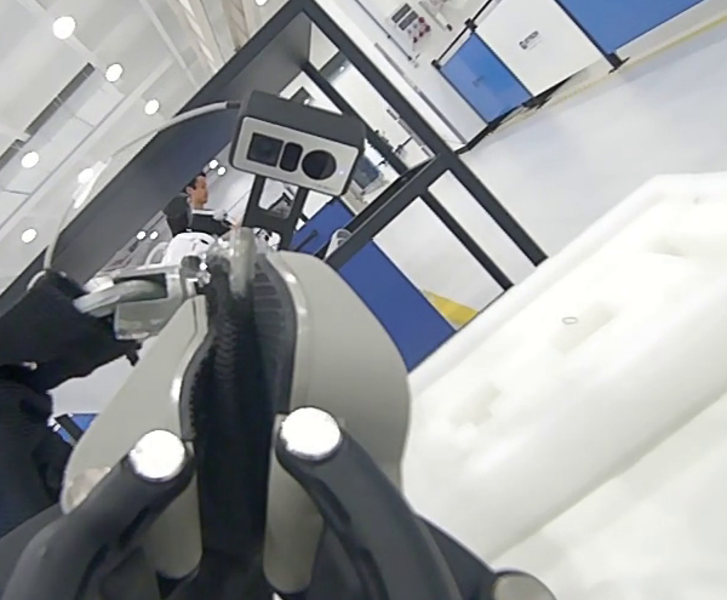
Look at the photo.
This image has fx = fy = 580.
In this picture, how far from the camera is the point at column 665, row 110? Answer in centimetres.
Looks like 308.6 centimetres.
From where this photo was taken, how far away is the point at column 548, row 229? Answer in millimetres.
Depth: 2779 millimetres.
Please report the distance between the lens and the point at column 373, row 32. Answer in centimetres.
Depth: 419.9 centimetres.
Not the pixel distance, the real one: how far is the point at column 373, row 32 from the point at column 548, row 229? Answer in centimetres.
Looks like 226.3 centimetres.
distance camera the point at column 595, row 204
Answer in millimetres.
The camera is 2641 millimetres from the point at column 595, row 204.
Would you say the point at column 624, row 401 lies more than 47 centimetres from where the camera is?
No
